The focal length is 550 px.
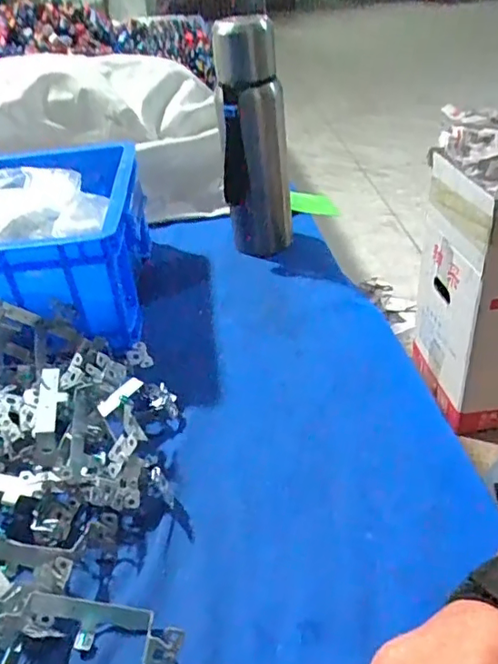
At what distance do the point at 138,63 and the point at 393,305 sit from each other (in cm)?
129.3

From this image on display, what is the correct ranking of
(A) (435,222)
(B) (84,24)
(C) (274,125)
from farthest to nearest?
1. (B) (84,24)
2. (A) (435,222)
3. (C) (274,125)

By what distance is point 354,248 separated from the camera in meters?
2.17

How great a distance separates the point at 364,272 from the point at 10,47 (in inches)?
53.55

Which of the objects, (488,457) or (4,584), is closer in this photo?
(4,584)

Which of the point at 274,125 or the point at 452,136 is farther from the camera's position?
the point at 452,136

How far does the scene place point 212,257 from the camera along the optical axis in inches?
26.71

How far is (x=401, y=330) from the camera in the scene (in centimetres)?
181.1

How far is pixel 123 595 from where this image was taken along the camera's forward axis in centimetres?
34.2

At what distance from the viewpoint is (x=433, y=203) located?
3.572 feet

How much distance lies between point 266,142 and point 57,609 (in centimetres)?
49.5

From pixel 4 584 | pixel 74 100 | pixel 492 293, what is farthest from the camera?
pixel 492 293

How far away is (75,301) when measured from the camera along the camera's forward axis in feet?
1.62

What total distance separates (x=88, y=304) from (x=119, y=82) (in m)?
0.46

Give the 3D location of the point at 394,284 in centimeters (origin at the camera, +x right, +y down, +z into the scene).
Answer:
(51.0, -16.5, 194.1)

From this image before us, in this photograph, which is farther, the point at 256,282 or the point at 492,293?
the point at 492,293

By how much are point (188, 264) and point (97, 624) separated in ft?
1.36

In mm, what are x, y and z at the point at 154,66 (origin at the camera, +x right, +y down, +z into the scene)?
(-137, -383, 805)

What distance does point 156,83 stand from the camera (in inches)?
31.91

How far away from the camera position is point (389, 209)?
245.4cm

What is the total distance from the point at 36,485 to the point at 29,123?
57.8cm

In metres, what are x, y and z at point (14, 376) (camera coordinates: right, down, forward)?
(-0.194, 0.037, 0.458)

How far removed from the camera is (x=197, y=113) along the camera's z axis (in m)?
0.81
